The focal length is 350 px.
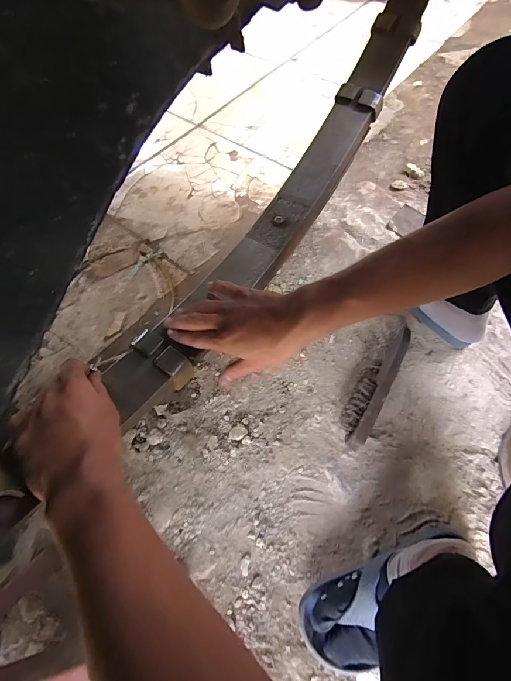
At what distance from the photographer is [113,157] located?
188 mm

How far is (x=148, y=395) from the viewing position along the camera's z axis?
0.38m

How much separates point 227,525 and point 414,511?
0.946 ft

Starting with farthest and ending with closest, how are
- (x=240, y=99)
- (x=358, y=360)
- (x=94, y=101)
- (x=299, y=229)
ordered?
1. (x=240, y=99)
2. (x=358, y=360)
3. (x=299, y=229)
4. (x=94, y=101)

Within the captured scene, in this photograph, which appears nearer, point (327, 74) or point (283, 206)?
point (283, 206)

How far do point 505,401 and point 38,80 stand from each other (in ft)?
2.40

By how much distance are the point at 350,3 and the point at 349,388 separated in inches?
60.69

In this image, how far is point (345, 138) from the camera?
0.51m

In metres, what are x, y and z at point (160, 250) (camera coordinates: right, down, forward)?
(-0.222, -0.218, 0.811)

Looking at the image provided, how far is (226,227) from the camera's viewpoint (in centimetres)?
82.4

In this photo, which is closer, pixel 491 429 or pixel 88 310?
pixel 491 429

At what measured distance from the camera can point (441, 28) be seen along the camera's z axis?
4.077 ft

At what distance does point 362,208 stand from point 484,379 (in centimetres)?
43.9

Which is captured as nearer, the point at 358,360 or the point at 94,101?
the point at 94,101

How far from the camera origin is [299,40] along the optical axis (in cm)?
122.7

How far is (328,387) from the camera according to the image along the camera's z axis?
2.081 feet

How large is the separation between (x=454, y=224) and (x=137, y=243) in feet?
2.35

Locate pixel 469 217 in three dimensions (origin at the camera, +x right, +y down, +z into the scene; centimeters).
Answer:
(18.6, -10.7, 28.0)

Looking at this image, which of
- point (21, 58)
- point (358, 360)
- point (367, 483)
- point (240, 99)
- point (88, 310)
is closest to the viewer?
point (21, 58)

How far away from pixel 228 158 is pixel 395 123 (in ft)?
1.62

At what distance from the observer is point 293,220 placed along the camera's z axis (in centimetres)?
49.4

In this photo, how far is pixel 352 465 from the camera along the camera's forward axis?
0.59 m

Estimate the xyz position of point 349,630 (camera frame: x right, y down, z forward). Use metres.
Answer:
(0.120, 0.355, 0.484)
